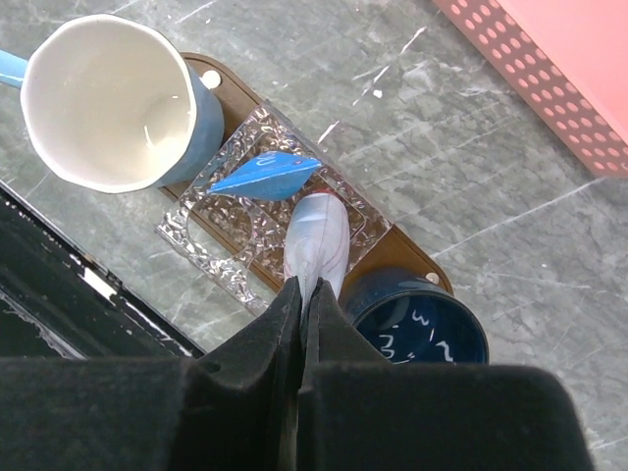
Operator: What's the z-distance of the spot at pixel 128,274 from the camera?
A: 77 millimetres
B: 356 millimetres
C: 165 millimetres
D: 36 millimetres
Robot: B: 356 millimetres
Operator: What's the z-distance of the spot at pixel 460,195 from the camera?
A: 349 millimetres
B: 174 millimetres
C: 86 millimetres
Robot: A: 349 millimetres
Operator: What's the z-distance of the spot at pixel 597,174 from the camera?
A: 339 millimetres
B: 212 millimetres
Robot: A: 339 millimetres
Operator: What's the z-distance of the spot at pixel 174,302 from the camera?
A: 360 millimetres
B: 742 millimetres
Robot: A: 360 millimetres
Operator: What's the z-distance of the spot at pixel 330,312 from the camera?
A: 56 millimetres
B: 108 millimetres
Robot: B: 108 millimetres
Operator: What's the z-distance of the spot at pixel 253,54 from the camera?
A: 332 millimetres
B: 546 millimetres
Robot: A: 332 millimetres
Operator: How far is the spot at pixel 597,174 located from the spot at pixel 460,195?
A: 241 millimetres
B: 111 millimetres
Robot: B: 111 millimetres
